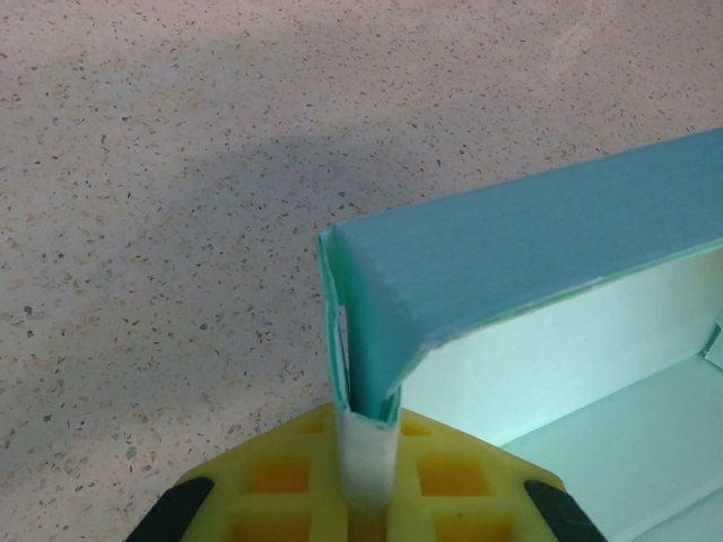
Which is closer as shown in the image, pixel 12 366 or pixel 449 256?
pixel 449 256

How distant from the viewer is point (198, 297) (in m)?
0.224

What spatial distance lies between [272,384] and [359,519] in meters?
0.161

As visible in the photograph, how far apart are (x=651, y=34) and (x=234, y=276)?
17.15 inches

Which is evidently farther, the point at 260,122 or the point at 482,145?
the point at 482,145

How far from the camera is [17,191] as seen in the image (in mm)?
227

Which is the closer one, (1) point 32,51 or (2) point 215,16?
(1) point 32,51

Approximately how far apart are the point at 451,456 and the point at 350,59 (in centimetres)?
30.3

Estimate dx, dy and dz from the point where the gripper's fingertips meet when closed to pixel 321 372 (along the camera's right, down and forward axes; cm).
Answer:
(-2.1, 1.7, 12.9)

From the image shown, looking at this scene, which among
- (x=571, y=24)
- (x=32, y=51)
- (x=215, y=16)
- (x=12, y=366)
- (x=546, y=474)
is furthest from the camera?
(x=571, y=24)

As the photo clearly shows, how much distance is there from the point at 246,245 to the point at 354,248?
18.0 cm

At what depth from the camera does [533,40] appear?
364 millimetres

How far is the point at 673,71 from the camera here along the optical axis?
38.7 centimetres

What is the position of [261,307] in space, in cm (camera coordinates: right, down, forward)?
(-5.2, 1.9, 22.9)

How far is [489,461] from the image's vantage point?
0.222 feet

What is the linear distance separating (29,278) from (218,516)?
21.3cm

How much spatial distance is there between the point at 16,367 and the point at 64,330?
0.94 inches

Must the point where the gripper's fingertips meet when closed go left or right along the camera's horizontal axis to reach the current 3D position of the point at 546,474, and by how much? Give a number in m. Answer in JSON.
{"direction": "right", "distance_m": 0.026}

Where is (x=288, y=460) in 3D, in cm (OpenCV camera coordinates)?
(-1.2, 3.0, 7.0)

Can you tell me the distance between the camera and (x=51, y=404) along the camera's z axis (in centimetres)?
19.2

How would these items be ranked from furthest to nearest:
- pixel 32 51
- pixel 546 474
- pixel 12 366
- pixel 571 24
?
pixel 571 24 → pixel 32 51 → pixel 12 366 → pixel 546 474

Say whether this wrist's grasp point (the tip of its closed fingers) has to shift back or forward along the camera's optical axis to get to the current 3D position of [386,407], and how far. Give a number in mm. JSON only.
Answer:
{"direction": "back", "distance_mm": 35}

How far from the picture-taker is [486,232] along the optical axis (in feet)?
0.230

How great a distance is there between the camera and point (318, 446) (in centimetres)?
7.3

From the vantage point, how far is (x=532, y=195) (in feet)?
0.263

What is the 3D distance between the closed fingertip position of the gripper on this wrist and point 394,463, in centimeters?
3.5

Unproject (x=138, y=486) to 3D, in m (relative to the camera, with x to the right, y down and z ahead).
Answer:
(-0.096, 0.093, 0.187)
